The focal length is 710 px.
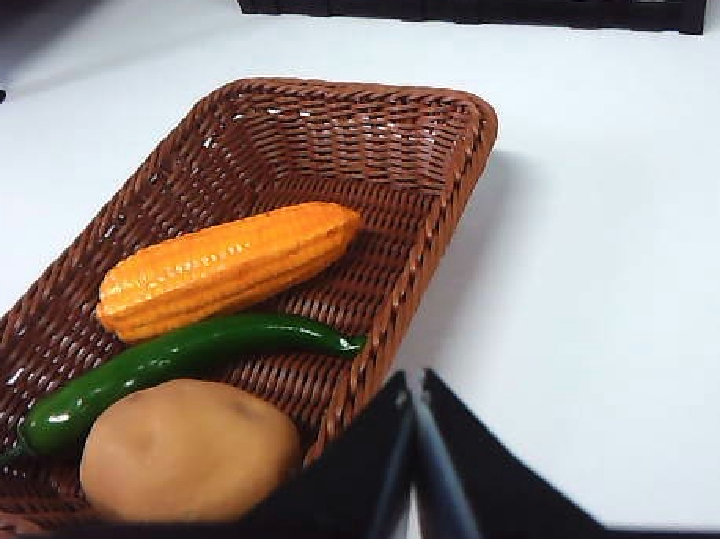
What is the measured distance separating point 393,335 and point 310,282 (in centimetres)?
10.7

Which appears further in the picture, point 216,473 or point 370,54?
point 370,54

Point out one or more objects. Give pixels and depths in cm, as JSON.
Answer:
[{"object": "bumpy orange corn", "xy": [228, 269], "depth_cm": 35.8}, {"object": "tan potato", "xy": [189, 453], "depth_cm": 27.8}, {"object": "dark green cucumber", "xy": [183, 357], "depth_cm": 34.6}]

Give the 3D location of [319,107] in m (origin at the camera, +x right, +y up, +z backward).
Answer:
(-0.025, 0.101, -0.442)

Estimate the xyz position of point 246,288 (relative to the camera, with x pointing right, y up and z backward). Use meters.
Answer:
(-0.057, -0.009, -0.364)

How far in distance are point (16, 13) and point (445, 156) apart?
622 mm

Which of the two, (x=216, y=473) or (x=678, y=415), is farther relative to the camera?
(x=678, y=415)

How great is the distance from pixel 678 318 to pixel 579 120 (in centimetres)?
17.6

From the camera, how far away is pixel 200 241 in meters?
0.367

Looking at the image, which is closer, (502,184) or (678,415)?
(678,415)

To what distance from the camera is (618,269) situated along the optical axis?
1.237ft

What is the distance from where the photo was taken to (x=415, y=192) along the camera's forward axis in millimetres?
434

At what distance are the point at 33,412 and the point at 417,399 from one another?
0.896ft

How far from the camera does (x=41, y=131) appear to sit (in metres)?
0.616

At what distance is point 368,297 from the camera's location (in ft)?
1.255

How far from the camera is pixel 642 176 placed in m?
0.420

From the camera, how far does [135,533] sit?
5.9 centimetres

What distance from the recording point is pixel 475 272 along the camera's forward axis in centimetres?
40.0
